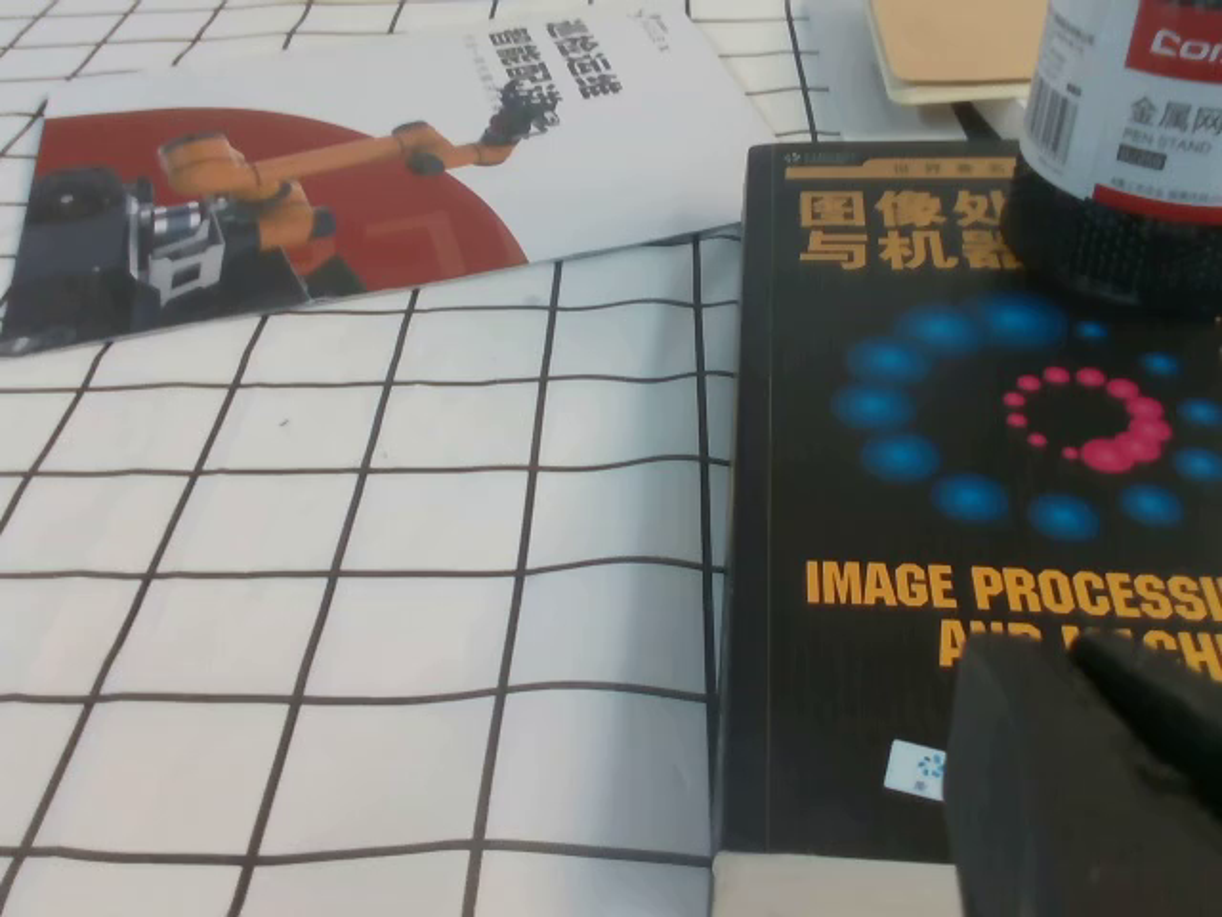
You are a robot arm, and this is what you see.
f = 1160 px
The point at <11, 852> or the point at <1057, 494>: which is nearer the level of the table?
the point at <11, 852>

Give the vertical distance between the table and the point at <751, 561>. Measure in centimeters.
roughly 3.2 centimeters

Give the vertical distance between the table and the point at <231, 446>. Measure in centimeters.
roughly 0.0 centimeters

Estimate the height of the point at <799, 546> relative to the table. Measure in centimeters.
roughly 3.4 centimeters

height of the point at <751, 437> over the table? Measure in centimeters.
roughly 3.1 centimeters

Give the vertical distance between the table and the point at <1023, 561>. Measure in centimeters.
roughly 3.5 centimeters

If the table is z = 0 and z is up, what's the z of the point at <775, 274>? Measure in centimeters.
roughly 3.1 centimeters

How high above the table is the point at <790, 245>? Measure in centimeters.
roughly 3.1 centimeters

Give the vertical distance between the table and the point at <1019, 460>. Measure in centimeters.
roughly 3.4 centimeters

